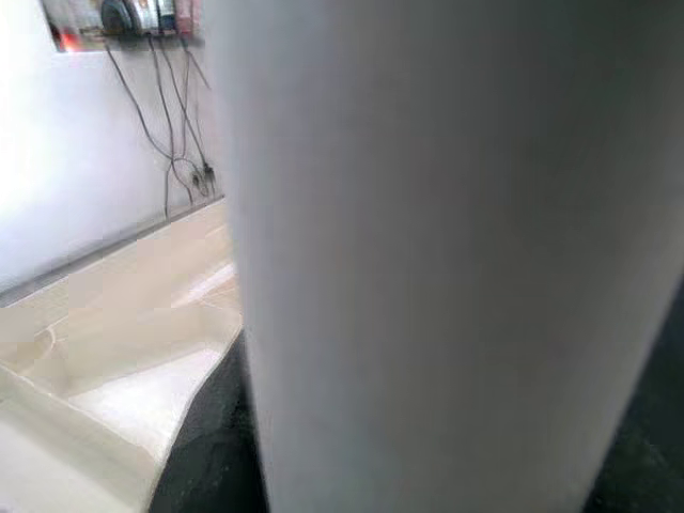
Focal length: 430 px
How far into the scene is point (479, 373), counting from the camera, in inches?
Answer:
2.1
I need to know if point (580, 300) is closer than 4.4 inches to the camera. Write 1 for yes and 0 for no.
Answer:
1
farther from camera: point (250, 457) than point (590, 128)? Write 1 for yes and 0 for no.
Answer:
1
What's the depth to point (390, 342), in inches?
Answer:
2.1
depth of point (473, 263)
(Unit: inches)
Answer:
1.9
What is the Euclidean distance between point (390, 342) and point (590, 128), in inches?
Answer:
1.2
